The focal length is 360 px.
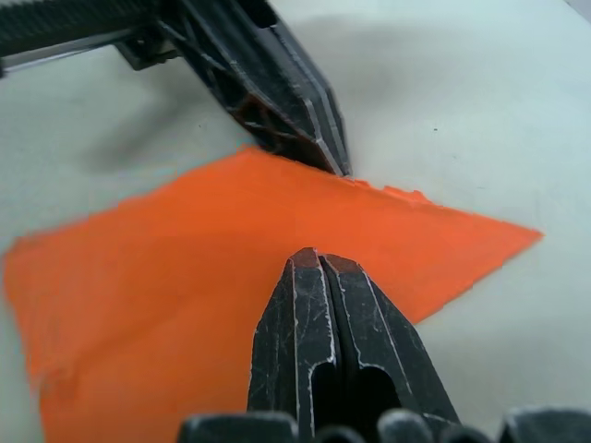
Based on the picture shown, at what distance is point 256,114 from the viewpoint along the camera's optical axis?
115 millimetres

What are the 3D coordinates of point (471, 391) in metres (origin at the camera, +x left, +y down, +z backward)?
(-0.043, 0.042, -0.088)

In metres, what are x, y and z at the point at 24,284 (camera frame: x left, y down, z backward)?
(0.074, 0.018, -0.097)

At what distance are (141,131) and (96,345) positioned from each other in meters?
0.071

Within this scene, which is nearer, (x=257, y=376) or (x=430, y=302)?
(x=257, y=376)

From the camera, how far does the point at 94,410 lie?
0.275ft

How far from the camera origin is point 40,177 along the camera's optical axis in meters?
0.113

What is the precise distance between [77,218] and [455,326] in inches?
4.48

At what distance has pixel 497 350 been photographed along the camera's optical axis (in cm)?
9.4

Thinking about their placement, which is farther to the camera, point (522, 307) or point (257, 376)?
point (522, 307)

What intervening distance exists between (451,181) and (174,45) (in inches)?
3.96

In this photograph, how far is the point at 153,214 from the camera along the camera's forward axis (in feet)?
0.353

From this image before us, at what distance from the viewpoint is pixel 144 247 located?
0.102m

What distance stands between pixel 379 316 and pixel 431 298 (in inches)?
1.52

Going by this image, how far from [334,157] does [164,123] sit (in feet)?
0.200

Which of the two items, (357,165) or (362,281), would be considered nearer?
(362,281)

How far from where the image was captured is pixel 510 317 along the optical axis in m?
0.099

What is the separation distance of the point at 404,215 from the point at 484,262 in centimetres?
2.7

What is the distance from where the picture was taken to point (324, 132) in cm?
10.9

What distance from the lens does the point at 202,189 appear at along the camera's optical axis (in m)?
0.113

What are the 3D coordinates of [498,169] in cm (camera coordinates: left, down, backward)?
(-7.0, -1.7, -12.5)
